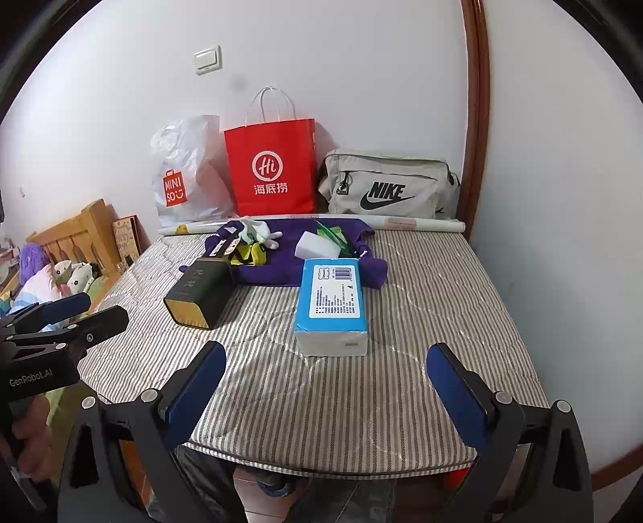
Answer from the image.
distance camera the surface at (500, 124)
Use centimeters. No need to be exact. 46 centimeters
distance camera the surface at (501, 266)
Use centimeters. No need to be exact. 56 centimeters
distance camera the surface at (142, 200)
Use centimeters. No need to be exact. 76 centimeters
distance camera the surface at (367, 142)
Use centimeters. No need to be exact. 65 centimeters
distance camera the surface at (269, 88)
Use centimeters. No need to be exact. 56 centimeters
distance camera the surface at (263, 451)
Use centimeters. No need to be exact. 22 centimeters
